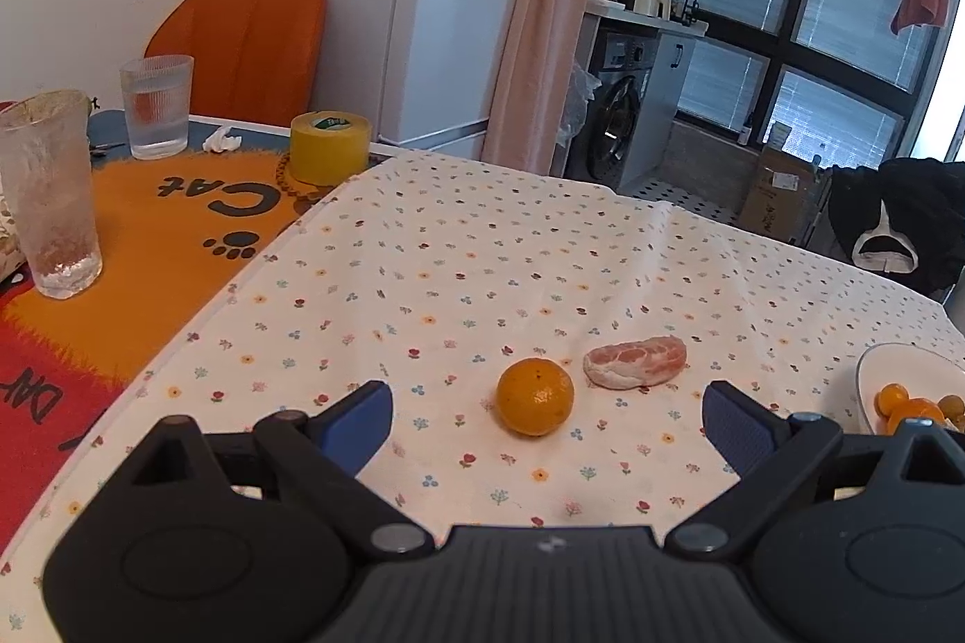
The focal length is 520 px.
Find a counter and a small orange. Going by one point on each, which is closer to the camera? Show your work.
Counter: at (445, 273), depth ≈ 36.2 cm
Small orange: at (535, 396), depth ≈ 24.3 cm
Comparison: 24.3 < 36.2
Closer: small orange
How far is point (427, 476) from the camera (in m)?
0.22
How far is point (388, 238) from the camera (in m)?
0.37
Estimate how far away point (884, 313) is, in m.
0.48
